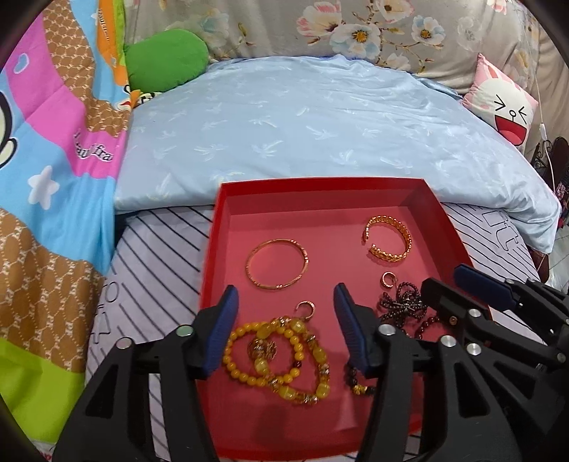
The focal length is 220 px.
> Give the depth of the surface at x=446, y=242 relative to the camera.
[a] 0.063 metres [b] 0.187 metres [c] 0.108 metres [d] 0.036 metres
b
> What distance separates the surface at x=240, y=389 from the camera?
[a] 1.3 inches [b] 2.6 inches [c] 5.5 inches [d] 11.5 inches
c
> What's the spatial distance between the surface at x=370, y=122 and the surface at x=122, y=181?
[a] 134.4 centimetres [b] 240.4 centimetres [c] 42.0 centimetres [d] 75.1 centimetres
c
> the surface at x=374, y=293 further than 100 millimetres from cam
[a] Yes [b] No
a
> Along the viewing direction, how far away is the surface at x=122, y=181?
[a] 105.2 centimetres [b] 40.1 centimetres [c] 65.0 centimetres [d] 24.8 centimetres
d
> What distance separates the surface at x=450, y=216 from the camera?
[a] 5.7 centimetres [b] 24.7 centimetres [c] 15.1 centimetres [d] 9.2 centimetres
b
